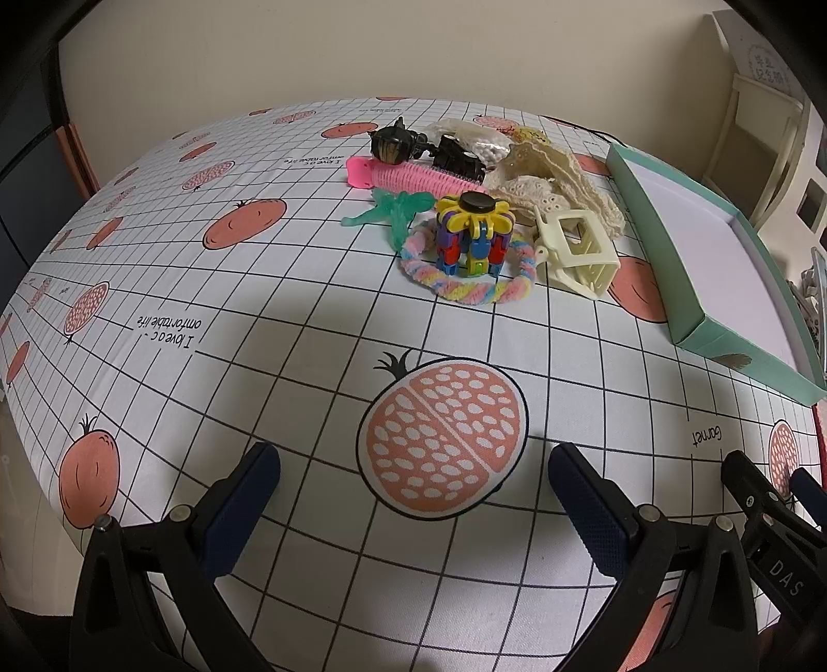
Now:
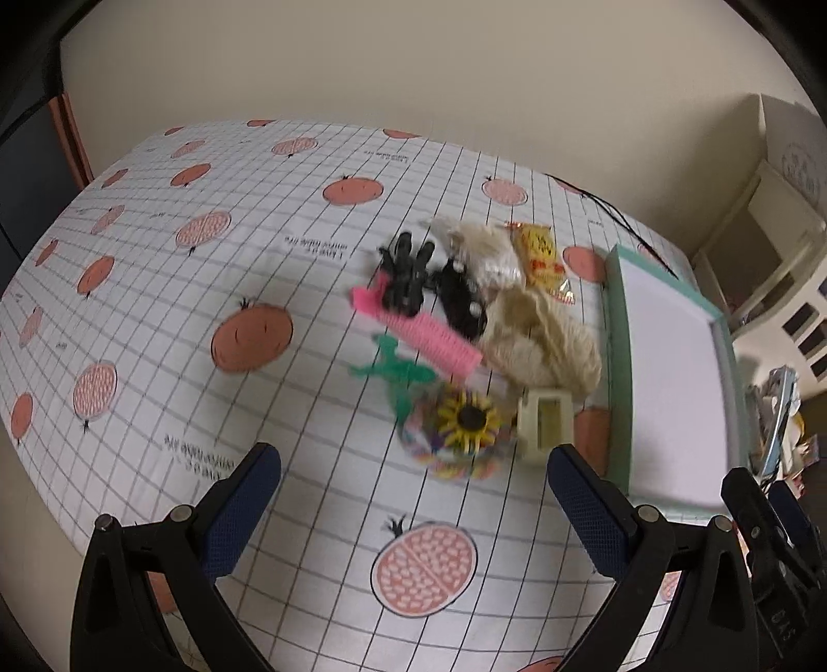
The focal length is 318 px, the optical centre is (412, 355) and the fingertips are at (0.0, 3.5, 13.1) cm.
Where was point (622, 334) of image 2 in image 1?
[640, 201]
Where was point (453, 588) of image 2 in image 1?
[495, 462]
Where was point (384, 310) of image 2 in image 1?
[378, 174]
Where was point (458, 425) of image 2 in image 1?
[462, 208]
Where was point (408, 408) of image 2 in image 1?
[407, 235]
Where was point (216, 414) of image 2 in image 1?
[195, 283]
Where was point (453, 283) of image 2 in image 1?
[448, 154]
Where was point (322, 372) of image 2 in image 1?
[314, 228]
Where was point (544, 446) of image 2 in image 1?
[580, 254]
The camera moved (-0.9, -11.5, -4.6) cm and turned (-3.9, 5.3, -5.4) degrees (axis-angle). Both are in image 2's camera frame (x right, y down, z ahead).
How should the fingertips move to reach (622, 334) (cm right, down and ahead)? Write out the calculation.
In image 1: (640, 201)
Lens distortion: too large to triangulate
Depth by eye ≈ 25.5 cm
Right of the camera ≈ 20.0 cm
Down from the camera ≈ -2.0 cm
Offset = (right, down, depth) - fingertips = (20.0, -2.0, 25.5) - (0.0, 3.5, 13.1) = (20.0, -5.5, 12.4) cm
Between the fingers? no
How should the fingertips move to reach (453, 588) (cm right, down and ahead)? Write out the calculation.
In image 1: (495, 462)
Lens distortion: too large to triangulate
Depth by eye ≈ 16.3 cm
Right of the camera ≈ 2.6 cm
Down from the camera ≈ 15.0 cm
Offset = (right, down, depth) - fingertips = (2.6, 15.0, 16.3) - (0.0, 3.5, 13.1) = (2.6, 11.5, 3.2) cm
Between the fingers? no
